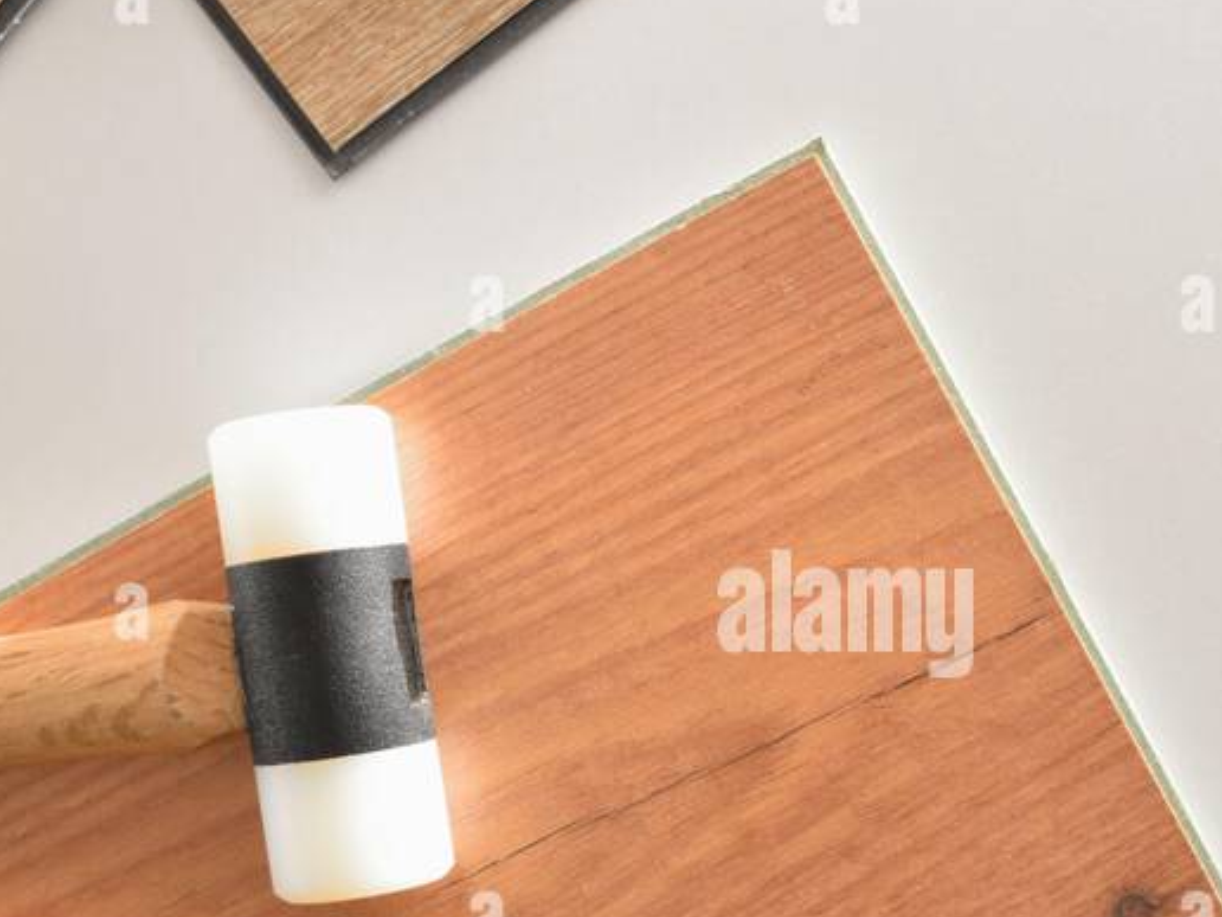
<question>depth of the white mallet head at column 330, row 655
[1] 424 mm [2] 1305 mm [3] 744 mm</question>
<answer>1</answer>
<question>How far do you reckon the white mallet head at column 330, row 655 is from the point at column 936, row 584?
[1] 122 mm [2] 60 mm</question>
<answer>1</answer>
<question>Range to the point at column 491, row 323?
[1] 265 mm [2] 460 mm</question>
<answer>2</answer>
<question>distance from camera to the point at column 936, row 584?
[1] 224 mm [2] 459 mm [3] 321 mm [4] 658 mm</question>
<answer>2</answer>
